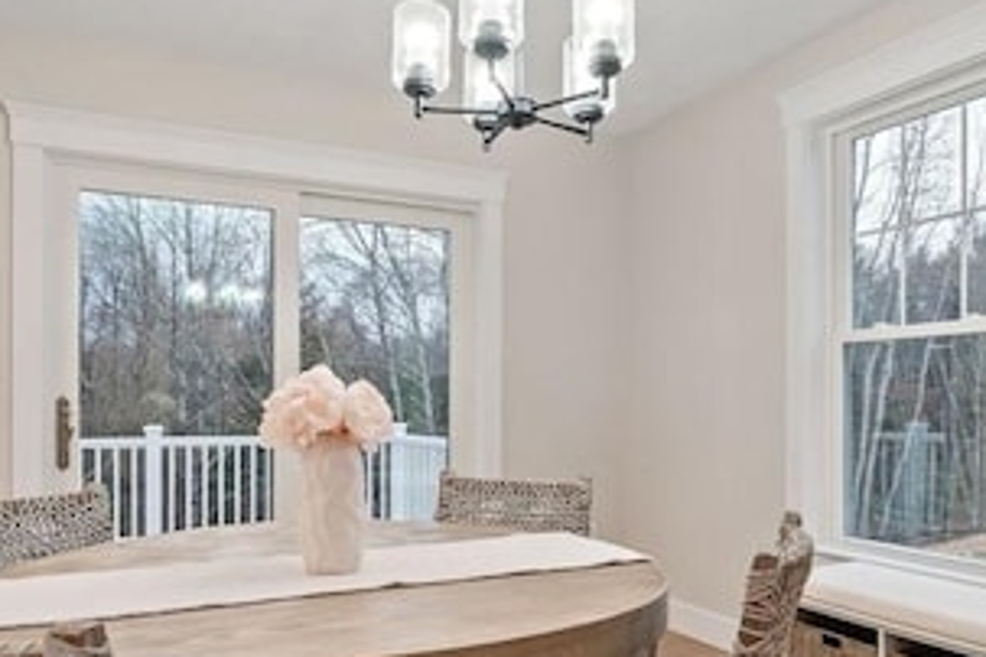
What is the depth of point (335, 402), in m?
1.584
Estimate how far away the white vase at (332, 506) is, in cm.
164.2
